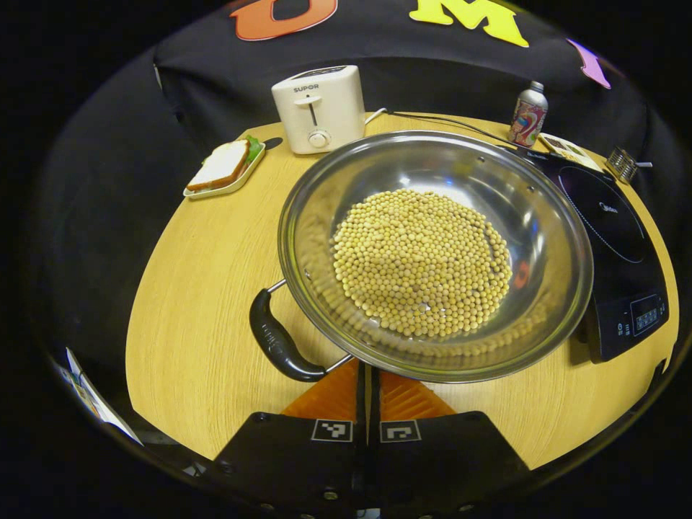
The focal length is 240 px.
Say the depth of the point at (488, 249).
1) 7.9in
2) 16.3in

1)

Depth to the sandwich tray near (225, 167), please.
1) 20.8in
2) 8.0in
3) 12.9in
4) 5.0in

3)

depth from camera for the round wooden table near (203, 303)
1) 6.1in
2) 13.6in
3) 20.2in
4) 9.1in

4)

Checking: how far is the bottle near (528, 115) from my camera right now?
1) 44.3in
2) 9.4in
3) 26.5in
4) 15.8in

2)

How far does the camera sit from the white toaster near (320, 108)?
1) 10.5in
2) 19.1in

1)

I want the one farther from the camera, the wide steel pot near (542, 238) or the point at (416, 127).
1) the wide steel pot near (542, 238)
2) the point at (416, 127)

2)

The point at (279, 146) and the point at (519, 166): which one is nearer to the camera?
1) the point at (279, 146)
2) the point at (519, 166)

2)

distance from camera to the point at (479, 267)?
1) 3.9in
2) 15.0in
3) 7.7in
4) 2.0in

3)

